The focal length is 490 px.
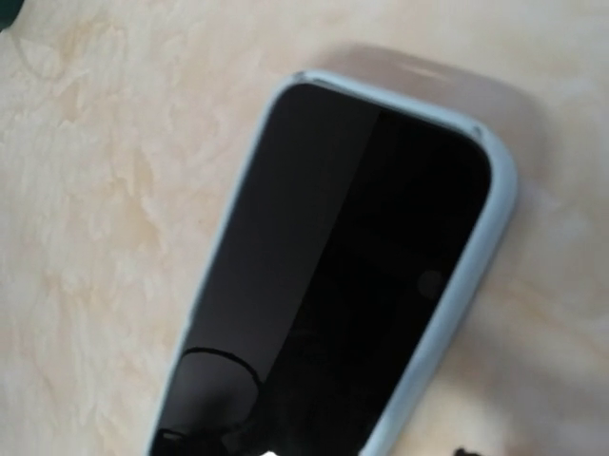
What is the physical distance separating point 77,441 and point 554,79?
259 millimetres

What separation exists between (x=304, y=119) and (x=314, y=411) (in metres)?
0.077

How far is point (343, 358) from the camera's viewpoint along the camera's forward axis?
0.115m

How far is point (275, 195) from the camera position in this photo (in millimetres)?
133

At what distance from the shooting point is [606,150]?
0.297ft

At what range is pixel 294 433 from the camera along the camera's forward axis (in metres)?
0.122

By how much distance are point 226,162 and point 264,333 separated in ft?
0.214

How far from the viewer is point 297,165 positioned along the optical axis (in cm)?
13.0

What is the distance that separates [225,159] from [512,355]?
0.370 ft

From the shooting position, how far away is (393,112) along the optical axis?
0.111 meters

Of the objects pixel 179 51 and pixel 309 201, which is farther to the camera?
pixel 179 51

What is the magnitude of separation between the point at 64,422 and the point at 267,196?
7.70 inches

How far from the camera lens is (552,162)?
98mm

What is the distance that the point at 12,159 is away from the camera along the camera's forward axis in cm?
33.9

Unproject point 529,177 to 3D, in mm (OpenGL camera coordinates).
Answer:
(51, 11, -101)

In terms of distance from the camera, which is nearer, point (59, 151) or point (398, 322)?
point (398, 322)

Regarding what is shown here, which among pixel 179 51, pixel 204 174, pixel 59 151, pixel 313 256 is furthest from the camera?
pixel 59 151

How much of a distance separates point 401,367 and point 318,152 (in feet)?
0.188

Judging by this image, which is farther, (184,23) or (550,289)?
(184,23)

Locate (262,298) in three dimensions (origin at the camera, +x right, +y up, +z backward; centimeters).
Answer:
(-1.0, -2.0, -13.3)

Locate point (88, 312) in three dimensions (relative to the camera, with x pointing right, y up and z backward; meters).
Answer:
(-0.105, -0.042, -0.227)

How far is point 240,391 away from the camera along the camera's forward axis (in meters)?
0.136

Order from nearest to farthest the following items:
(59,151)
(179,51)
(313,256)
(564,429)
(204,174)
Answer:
1. (564,429)
2. (313,256)
3. (204,174)
4. (179,51)
5. (59,151)
